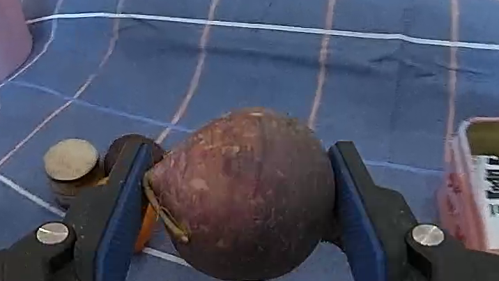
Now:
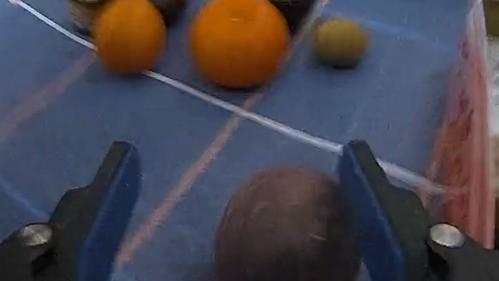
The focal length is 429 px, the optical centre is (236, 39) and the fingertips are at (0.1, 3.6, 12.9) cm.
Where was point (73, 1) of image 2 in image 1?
[53, 180]
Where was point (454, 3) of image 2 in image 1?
[433, 123]
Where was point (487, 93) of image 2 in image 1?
[479, 214]
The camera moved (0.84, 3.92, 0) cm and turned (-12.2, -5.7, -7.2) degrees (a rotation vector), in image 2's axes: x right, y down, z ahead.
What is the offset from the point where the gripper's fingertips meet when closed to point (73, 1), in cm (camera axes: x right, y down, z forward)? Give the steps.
Same point in image 1: (53, 180)
Lens distortion: too large to triangulate
Depth ≈ 22.4 cm
Right of the camera ≈ -9.0 cm
Down from the camera ≈ -2.1 cm
Offset = (right, down, depth) − fingertips = (-9.0, -2.1, 22.4) − (0.1, 3.6, 12.9) = (-9.1, -5.7, 9.5) cm
Would the fingertips close on that exact spot? no
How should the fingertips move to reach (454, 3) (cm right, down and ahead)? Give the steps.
Same point in image 1: (433, 123)
Lens distortion: too large to triangulate
Depth ≈ 23.8 cm
Right of the camera ≈ 13.4 cm
Down from the camera ≈ -2.2 cm
Offset = (right, down, depth) − fingertips = (13.4, -2.2, 23.8) − (0.1, 3.6, 12.9) = (13.3, -5.8, 10.9) cm
Would the fingertips close on that exact spot? no
